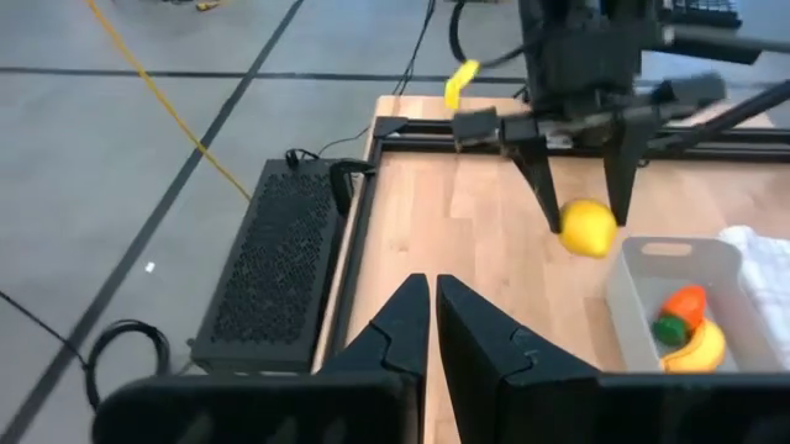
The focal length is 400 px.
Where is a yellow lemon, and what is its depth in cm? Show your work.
Location: (588, 226)
Edge pixels: (561, 227), (616, 229)
Span in pixels = √((616 - 561)² + (229 - 227)²) = 55 px
Real span ≈ 4.0 cm
Distance from the camera = focal length · real span / span in pixels = 400 · 4.0 / 55 = 29.1 cm
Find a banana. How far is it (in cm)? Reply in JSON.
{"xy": [698, 358], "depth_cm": 43.2}
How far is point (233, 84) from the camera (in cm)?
256.6
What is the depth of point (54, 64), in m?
2.828
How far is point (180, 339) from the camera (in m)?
1.433
